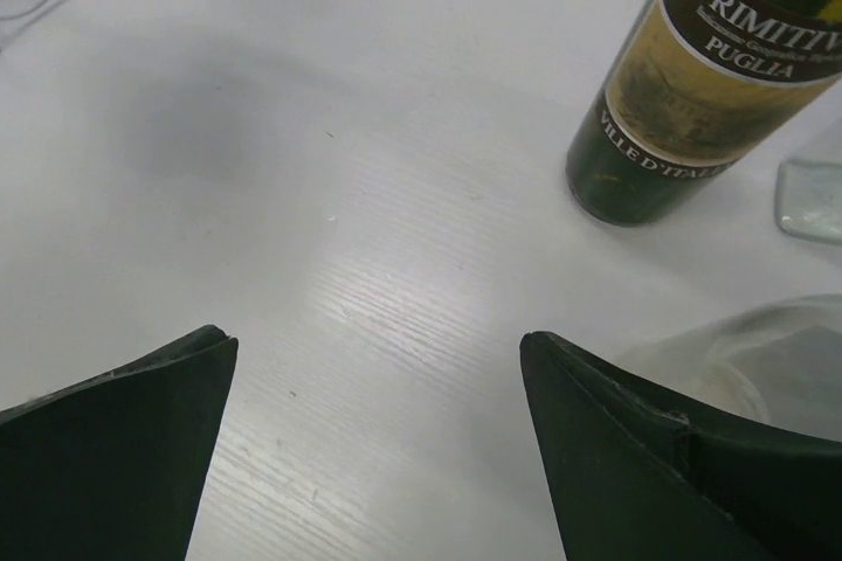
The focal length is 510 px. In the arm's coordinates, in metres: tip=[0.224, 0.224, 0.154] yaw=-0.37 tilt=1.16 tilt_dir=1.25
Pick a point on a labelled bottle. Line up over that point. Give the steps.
Labelled bottle: at (727, 63)
Where the gripper would land: (404, 381)
Error right in the image ≈ 0.117 m
Error up in the image ≈ 0.091 m
Image right, in the arm's axes = (cos(yaw), sin(yaw)) = (cos(-0.37), sin(-0.37)) = (0.932, -0.362)
Image up, in the arm's axes = (-sin(yaw), cos(yaw)) = (0.362, 0.932)
Move = error right · image right + error up · image up = 0.117 · (0.932, -0.362) + 0.091 · (0.362, 0.932) = (0.142, 0.042) m
Target = tip + move = (0.224, 0.224) + (0.142, 0.042) = (0.366, 0.266) m
Distance to move = √(0.142² + 0.042²) = 0.148 m
Already lined up (within 0.02 m)? 0.148 ≥ 0.02, so no
